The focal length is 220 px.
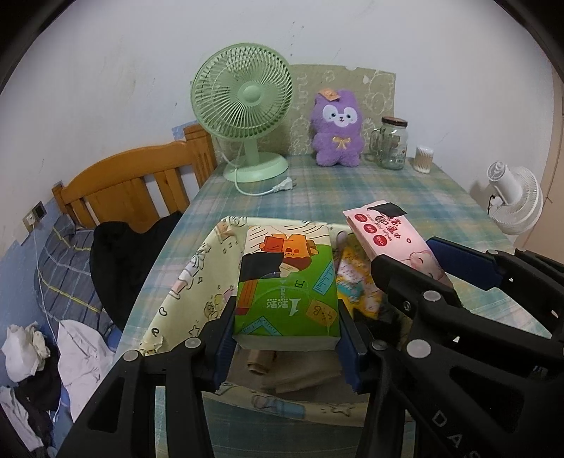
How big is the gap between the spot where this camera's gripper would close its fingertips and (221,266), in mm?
96

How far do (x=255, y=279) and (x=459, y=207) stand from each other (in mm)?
494

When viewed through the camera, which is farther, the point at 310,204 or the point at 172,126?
the point at 172,126

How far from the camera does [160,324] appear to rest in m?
0.129

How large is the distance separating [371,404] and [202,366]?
61mm

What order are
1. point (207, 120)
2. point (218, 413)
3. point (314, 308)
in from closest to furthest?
point (314, 308)
point (218, 413)
point (207, 120)

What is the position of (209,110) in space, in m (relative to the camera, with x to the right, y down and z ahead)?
(-0.140, -0.254, 0.330)

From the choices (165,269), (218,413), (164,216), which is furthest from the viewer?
(164,216)

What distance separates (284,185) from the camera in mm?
436

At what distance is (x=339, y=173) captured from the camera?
49.5cm

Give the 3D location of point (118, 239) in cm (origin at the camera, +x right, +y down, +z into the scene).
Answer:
(-56.1, -2.3, 57.9)

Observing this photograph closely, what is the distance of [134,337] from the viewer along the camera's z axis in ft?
0.693

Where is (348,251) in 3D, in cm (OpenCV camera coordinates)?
(5.4, 0.4, 17.7)

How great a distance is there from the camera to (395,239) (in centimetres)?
11.8

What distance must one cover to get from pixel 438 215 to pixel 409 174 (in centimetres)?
19.4

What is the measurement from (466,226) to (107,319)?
3.386ft

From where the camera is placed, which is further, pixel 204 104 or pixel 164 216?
pixel 164 216

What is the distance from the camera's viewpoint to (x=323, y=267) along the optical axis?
11.3cm

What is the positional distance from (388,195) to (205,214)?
0.373 meters

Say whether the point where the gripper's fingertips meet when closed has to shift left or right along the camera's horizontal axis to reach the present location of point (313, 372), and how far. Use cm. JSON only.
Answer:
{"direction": "right", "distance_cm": 2.3}

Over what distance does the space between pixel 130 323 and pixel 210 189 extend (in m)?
0.354

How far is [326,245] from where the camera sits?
0.124 metres

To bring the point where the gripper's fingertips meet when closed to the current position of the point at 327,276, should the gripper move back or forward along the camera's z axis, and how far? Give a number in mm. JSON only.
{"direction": "back", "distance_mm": 21}

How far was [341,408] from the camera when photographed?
0.272 ft

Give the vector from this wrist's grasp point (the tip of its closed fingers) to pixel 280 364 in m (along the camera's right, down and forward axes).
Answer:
(-0.003, 0.061, 0.029)

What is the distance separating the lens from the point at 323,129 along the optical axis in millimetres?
485
